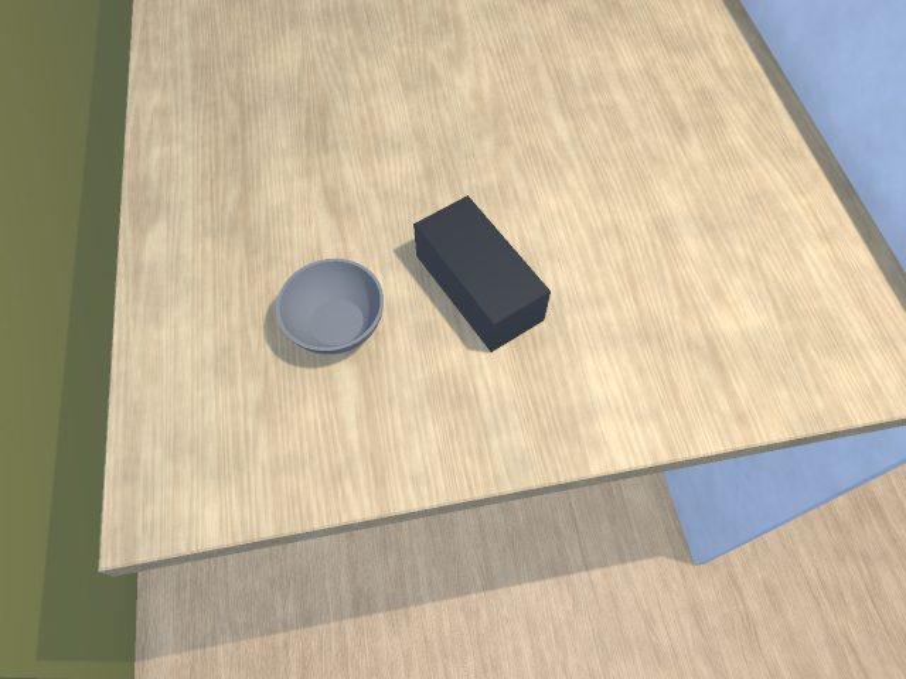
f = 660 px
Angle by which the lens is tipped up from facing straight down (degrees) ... 28 degrees
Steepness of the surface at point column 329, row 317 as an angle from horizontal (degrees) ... 0 degrees
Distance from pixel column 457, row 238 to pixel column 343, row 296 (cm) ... 11.9 centimeters
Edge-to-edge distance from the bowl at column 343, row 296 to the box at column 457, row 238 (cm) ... 5.3 centimeters
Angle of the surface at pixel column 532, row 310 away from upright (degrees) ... 1 degree
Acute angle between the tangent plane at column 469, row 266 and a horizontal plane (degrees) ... 0 degrees
